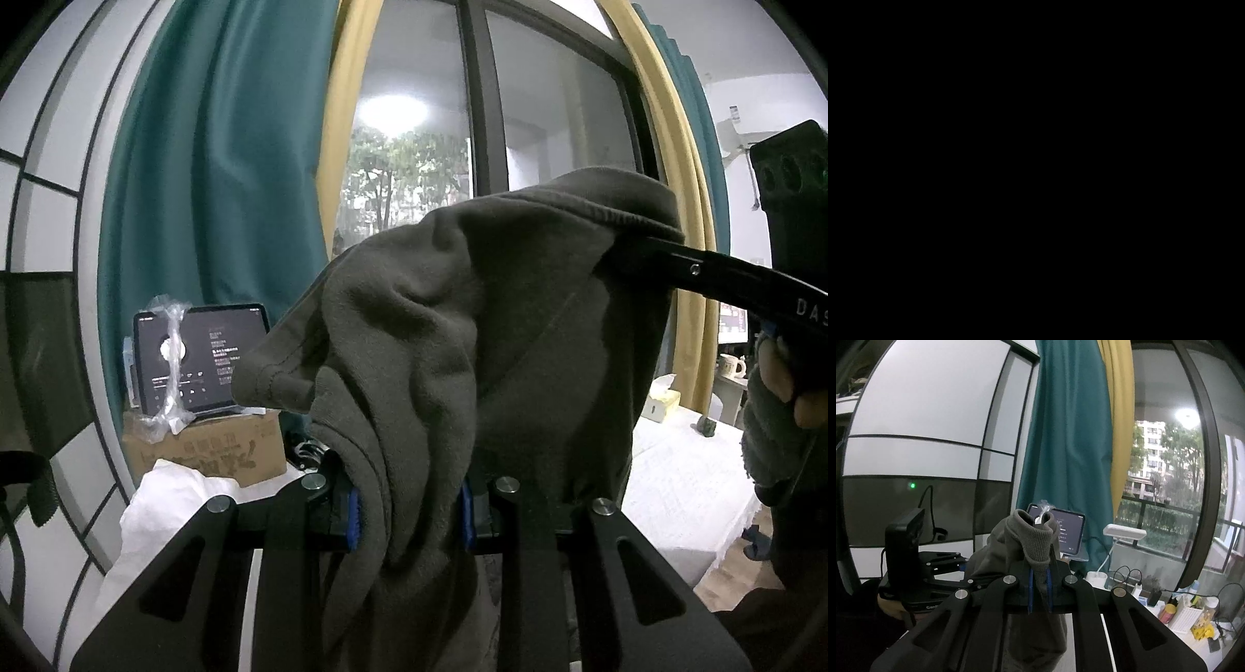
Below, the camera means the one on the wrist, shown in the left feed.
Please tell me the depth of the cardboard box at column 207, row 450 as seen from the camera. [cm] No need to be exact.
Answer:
The distance between the lens and the cardboard box at column 207, row 450 is 36 cm.
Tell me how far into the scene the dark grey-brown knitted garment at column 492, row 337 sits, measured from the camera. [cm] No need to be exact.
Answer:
The picture puts the dark grey-brown knitted garment at column 492, row 337 at a depth of 11 cm.
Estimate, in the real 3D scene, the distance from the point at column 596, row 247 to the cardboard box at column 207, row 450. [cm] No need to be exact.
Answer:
The real-world distance between the point at column 596, row 247 and the cardboard box at column 207, row 450 is approximately 48 cm.
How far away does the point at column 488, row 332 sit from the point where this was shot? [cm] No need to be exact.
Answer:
Seen from the camera, the point at column 488, row 332 lies at a depth of 12 cm.
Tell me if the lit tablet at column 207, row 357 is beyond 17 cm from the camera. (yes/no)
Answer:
yes
